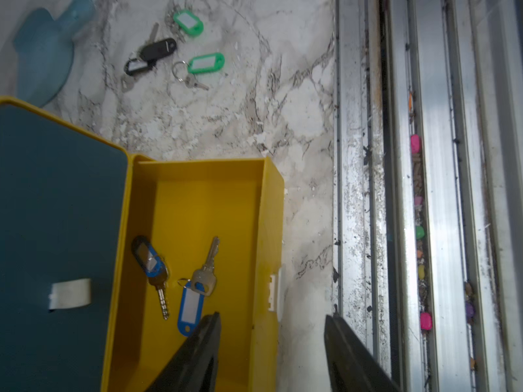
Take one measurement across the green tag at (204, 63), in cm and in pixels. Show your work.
Actual size ≈ 4.6 cm
Edges: (187, 67), (224, 59)
Size in the image = sqrt((224 - 187)^2 + (67 - 59)^2) = 38 px
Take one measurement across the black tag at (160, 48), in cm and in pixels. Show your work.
Actual size ≈ 5.2 cm
Edges: (138, 56), (176, 44)
Size in the image = sqrt((176 - 138)^2 + (56 - 44)^2) = 40 px
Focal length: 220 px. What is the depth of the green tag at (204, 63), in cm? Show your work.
Distance from the camera = focal length * actual size / size in the image = 220 * 4.6 / 38 = 26.6 cm
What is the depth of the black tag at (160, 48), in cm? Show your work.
Distance from the camera = focal length * actual size / size in the image = 220 * 5.2 / 40 = 28.6 cm
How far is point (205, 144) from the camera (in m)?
0.24
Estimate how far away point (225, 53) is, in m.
0.25
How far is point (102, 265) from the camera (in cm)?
14.6
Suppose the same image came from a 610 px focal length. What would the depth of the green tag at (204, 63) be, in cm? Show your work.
Distance from the camera = focal length * actual size / size in the image = 610 * 4.6 / 38 = 73.8 cm
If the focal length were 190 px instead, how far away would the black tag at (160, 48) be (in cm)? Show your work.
Distance from the camera = focal length * actual size / size in the image = 190 * 5.2 / 40 = 24.7 cm
